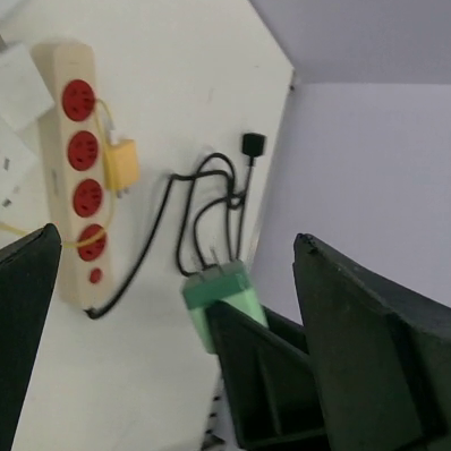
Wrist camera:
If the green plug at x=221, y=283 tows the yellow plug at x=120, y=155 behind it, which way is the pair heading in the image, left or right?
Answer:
right
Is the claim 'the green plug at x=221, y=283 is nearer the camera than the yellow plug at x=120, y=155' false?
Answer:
no
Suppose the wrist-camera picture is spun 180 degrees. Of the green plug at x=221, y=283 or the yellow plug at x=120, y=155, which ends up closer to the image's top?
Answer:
the green plug
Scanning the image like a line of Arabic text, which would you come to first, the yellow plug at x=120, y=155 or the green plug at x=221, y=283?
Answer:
the green plug
